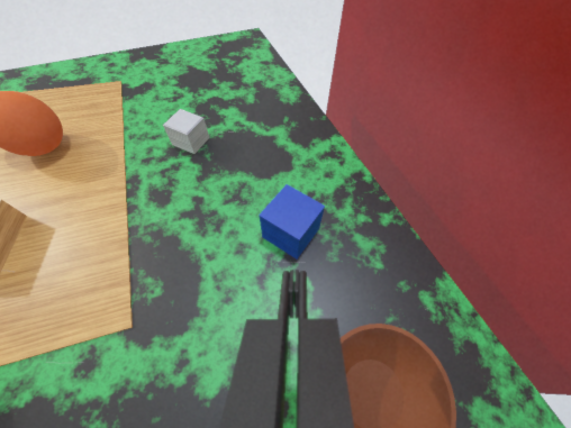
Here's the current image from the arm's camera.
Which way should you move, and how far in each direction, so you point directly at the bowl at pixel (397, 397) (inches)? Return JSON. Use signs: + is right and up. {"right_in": 2.8, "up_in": -4.3}
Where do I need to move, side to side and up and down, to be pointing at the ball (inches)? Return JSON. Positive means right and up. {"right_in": -9.4, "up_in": 2.5}
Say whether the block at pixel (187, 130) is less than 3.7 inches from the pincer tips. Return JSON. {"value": false}
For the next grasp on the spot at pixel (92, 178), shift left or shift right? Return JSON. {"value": "left"}
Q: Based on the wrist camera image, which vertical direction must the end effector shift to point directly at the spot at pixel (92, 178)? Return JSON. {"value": "up"}
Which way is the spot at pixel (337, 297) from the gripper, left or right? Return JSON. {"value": "right"}
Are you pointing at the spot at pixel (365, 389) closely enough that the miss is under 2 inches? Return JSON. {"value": false}
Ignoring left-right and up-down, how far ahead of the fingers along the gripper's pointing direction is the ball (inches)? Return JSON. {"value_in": 5.8}
